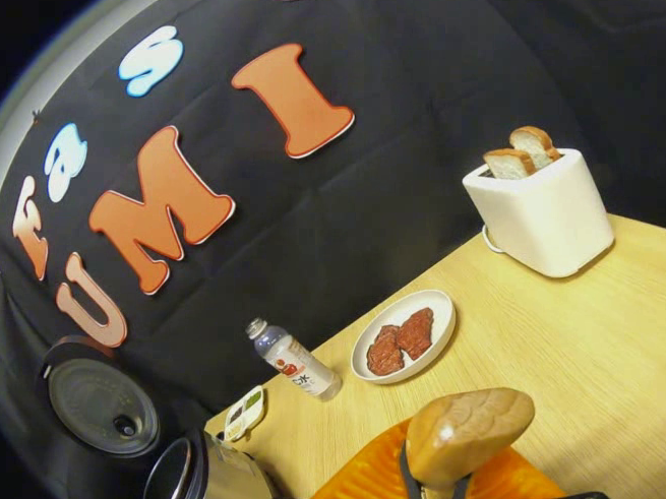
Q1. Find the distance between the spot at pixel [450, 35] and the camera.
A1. 23.5in

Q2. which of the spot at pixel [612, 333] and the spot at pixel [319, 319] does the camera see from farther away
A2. the spot at pixel [319, 319]

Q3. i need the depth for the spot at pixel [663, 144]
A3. 15.3in

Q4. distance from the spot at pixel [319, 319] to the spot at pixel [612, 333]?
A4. 25.4in

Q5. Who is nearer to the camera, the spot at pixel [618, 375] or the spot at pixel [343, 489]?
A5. the spot at pixel [343, 489]

